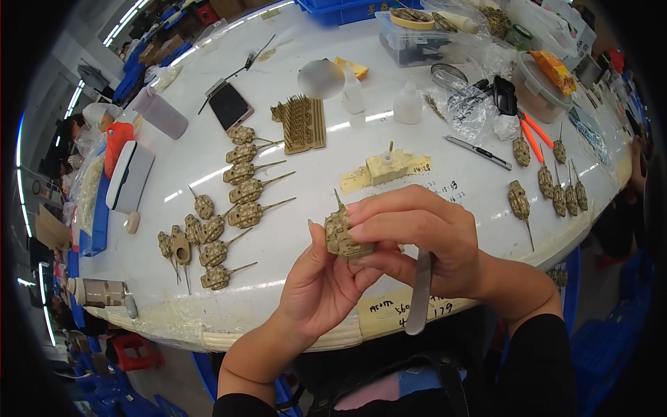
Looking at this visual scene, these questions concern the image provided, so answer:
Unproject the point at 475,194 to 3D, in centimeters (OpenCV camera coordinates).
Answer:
(20.7, -2.1, 27.1)

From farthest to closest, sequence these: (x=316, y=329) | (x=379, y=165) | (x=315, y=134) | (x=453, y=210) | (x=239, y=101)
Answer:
1. (x=239, y=101)
2. (x=315, y=134)
3. (x=379, y=165)
4. (x=316, y=329)
5. (x=453, y=210)

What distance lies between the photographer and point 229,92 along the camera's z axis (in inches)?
16.21

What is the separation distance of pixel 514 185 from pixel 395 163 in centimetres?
20.4

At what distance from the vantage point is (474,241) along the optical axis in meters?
0.11

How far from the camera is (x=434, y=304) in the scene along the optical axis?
24.7cm

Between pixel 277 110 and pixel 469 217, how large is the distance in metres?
0.36

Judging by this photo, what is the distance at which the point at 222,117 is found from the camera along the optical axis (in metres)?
0.39

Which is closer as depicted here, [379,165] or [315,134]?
[379,165]

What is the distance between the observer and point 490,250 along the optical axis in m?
0.25

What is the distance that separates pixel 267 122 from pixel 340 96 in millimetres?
145

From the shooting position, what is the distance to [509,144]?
0.28 m

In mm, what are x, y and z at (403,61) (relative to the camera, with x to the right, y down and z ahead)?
(137, -304, 347)

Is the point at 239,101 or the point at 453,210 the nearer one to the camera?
the point at 453,210

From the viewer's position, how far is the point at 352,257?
12.7cm

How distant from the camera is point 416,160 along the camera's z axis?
0.983ft

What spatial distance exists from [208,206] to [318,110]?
262mm

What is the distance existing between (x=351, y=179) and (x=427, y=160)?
0.397 ft

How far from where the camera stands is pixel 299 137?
336 mm

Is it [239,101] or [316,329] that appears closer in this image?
[316,329]

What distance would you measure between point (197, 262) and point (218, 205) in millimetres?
119

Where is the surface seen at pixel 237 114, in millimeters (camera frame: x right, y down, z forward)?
(-208, -198, 379)

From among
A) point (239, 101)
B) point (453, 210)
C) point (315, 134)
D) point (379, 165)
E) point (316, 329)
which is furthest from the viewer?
point (239, 101)
